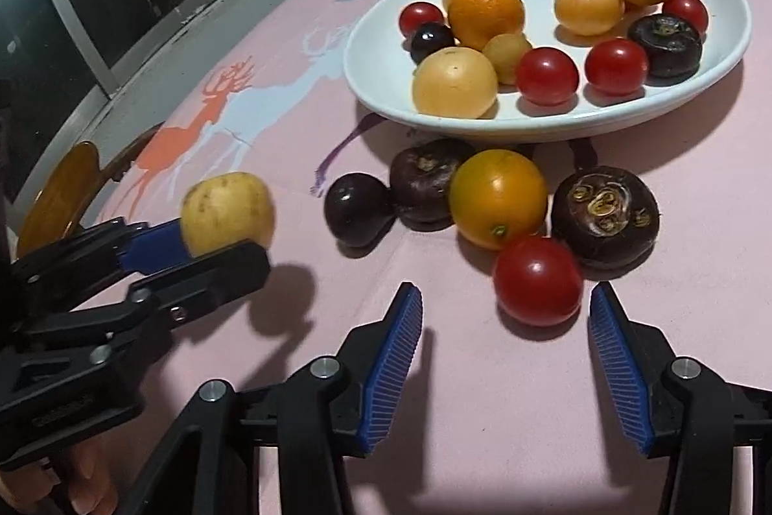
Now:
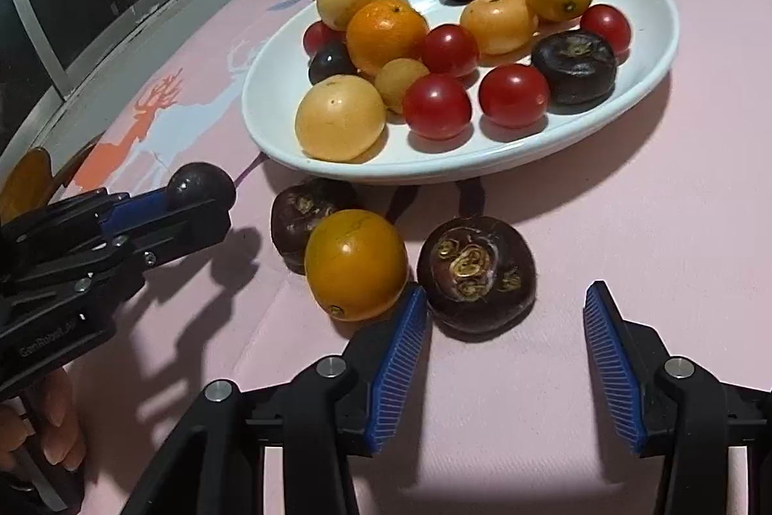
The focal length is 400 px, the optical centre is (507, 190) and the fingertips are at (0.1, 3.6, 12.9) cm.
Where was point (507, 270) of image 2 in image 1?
[638, 209]
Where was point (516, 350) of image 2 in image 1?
[644, 286]
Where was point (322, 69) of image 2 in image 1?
[424, 45]
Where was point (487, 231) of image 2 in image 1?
[617, 177]
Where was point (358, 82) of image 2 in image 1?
[472, 52]
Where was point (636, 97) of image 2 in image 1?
[723, 71]
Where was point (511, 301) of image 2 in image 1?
[643, 236]
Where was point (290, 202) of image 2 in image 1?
[410, 161]
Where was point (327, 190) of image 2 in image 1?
[449, 149]
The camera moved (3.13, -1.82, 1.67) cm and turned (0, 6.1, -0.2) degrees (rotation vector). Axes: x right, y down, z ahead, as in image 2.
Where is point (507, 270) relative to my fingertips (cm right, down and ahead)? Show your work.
Match in image 1: (638, 209)
Lens distortion: small
With the camera's turn undone = (638, 209) rotated by (0, -6.1, 0.2) degrees = (592, 209)
Shift in x = 592 - 507 = 85 px
Pixels from centre = 592 - 507 = 85 px
Depth = (focal length * move right - pixels from centre * move ahead) / shift = (400 * 3.13 - 85 * 1.67) / 85 = (1252 - 141.95) / 85 = 1110.05 / 85 = 13.1 cm
Right of the camera = (x - centre x) * depth / focal length = (507 - 507) * 13.1 / 400 = 0.0 cm
Down from the camera = (y - centre y) * depth / focal length = (270 - 190) * 13.1 / 400 = 2.6 cm
Offset = (right, down, depth) - fingertips = (0.0, 2.6, 13.1) - (0.1, 3.6, 12.9) = (-0.1, -1.0, 0.2) cm
Between the fingers? yes
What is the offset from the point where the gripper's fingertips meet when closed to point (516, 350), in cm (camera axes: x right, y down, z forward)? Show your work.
Match in image 1: (644, 286)
Lens distortion: too large to triangulate
Depth ~ 12.4 cm
Right of the camera ~ 0.3 cm
Down from the camera ~ 5.2 cm
Offset = (right, down, depth) - fingertips = (0.3, 5.2, 12.4) - (0.1, 3.6, 12.9) = (0.2, 1.6, -0.5) cm
Between the fingers? maybe
